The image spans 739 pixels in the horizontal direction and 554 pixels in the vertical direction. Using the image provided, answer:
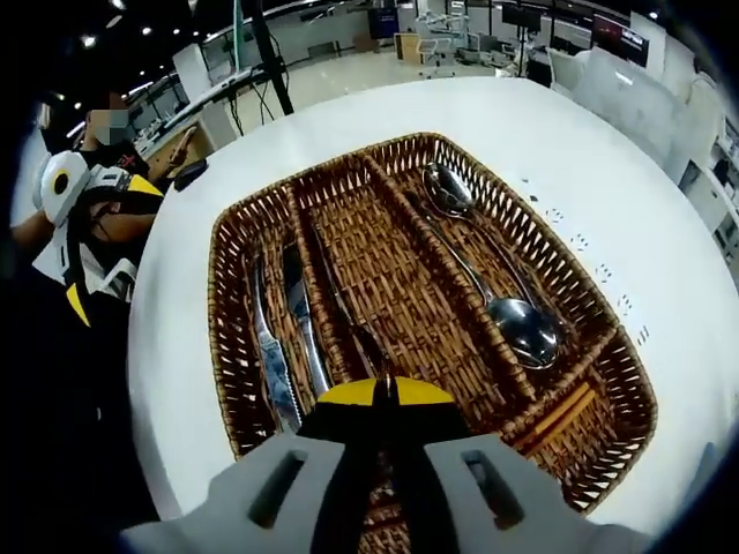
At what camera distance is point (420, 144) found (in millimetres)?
246

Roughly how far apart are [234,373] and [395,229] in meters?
0.184

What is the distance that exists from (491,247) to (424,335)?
0.102 meters

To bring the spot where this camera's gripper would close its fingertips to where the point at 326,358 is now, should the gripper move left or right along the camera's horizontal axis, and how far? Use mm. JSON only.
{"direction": "left", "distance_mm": 52}

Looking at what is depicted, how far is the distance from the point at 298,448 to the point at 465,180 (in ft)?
0.818

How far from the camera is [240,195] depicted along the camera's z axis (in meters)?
0.330

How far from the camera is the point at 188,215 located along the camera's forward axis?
332 millimetres

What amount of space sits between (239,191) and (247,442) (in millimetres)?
370

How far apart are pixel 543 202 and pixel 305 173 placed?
283 millimetres

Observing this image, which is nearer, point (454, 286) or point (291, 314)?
point (454, 286)

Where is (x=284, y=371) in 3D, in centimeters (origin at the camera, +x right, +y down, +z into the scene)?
(-7.3, 7.5, 15.9)

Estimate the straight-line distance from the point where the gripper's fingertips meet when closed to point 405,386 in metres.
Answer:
0.030

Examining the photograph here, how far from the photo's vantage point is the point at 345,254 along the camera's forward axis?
217mm

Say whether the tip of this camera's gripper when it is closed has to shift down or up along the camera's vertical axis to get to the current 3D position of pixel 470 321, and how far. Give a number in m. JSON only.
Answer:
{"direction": "up", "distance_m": 0.021}

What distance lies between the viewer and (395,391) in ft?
0.308

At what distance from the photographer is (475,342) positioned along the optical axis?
0.155m

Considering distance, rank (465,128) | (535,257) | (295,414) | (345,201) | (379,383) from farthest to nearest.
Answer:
(465,128), (345,201), (535,257), (295,414), (379,383)

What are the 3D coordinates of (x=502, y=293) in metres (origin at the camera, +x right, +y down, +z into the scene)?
(0.097, 0.019, 0.180)

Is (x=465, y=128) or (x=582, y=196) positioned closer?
(x=582, y=196)

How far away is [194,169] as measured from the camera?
0.412 metres

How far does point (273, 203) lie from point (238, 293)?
9.8cm

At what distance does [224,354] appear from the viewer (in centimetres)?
13.5

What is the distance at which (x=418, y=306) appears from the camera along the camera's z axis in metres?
0.183

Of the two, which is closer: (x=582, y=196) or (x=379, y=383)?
(x=379, y=383)

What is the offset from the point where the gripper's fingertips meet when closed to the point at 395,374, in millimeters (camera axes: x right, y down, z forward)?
(-3, 16, 28)

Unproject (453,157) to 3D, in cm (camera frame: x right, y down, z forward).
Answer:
(7.4, -12.0, 23.2)

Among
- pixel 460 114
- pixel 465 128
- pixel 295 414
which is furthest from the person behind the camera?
pixel 460 114
